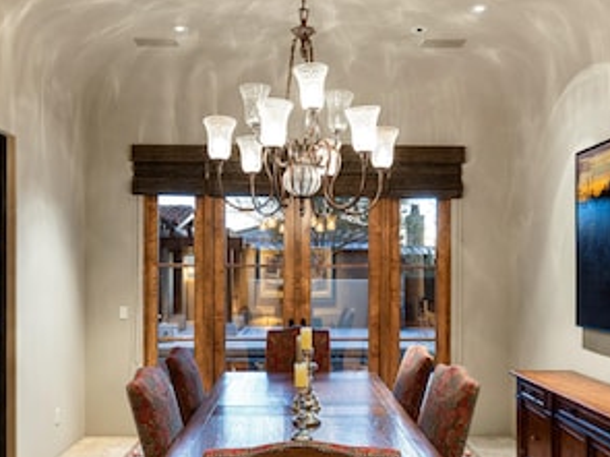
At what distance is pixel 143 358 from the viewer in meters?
5.60

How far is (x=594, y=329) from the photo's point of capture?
4.06 metres

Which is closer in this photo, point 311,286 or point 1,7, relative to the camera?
point 1,7

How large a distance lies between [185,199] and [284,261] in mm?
1020

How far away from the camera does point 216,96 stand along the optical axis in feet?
18.6

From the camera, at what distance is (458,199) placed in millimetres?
5701

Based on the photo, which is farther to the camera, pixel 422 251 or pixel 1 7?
pixel 422 251

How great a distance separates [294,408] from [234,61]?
3365 millimetres

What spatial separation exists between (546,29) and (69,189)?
3.72 m

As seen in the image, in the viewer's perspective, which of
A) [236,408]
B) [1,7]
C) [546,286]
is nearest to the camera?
[236,408]

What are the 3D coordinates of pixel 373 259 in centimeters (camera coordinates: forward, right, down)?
(574, 59, 28)

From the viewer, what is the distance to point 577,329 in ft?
14.2

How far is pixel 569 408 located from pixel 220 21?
327 centimetres

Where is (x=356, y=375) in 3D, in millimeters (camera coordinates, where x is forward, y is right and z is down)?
(4091, 325, 927)

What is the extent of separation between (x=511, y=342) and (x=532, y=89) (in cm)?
209

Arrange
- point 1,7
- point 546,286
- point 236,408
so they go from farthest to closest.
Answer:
point 546,286 → point 1,7 → point 236,408

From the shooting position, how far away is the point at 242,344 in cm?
576

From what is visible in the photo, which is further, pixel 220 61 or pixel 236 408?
pixel 220 61

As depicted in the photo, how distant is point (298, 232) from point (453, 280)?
1405 mm

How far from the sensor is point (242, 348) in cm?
575

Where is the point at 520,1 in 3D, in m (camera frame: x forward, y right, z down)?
(4.19, 1.33, -1.40)

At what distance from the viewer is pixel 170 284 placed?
18.8ft

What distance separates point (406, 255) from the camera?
5758 mm
